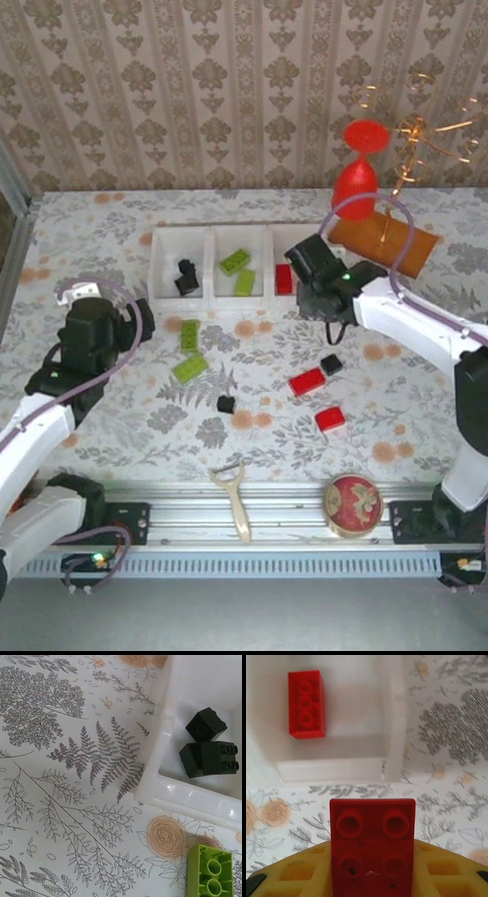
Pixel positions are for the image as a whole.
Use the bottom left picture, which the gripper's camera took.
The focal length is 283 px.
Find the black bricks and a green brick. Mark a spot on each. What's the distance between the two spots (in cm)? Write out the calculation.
Black bricks: at (209, 747), depth ≈ 27.3 cm
Green brick: at (209, 886), depth ≈ 23.7 cm
Gap in the image plane ≈ 11.9 cm
Depth gap = 27.3 - 23.7 = 3.6 cm
Straight-line distance = √(gap in the image plane² + depth gap²) = √(11.9² + 3.6²) = 12.4 cm
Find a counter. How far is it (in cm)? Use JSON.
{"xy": [13, 762], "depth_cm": 27.0}
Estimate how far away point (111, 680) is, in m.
0.35
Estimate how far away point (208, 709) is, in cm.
31.1
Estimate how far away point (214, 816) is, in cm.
24.7
